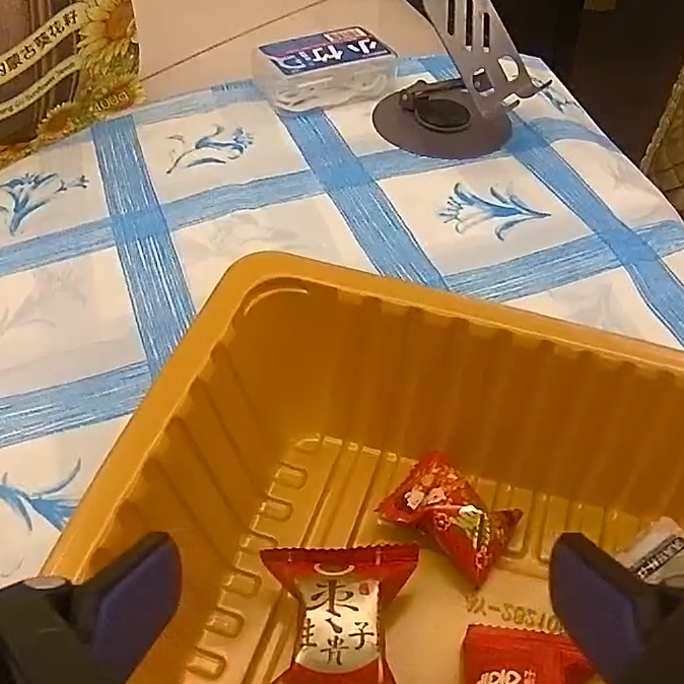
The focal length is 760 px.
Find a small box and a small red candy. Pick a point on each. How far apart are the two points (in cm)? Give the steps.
Small box: at (327, 66), depth ≈ 44.7 cm
Small red candy: at (452, 515), depth ≈ 25.4 cm
Gap across the image ≈ 24.2 cm
Depth gap = 44.7 - 25.4 = 19.3 cm
Straight-line distance = √(gap across the image² + depth gap²) = √(24.2² + 19.3²) = 31.0 cm
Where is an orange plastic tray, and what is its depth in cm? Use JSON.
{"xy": [488, 349], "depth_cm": 25.8}
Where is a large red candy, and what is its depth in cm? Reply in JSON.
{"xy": [335, 647], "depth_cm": 20.9}
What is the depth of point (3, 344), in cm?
32.6
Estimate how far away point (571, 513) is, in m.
0.276
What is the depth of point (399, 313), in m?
0.260
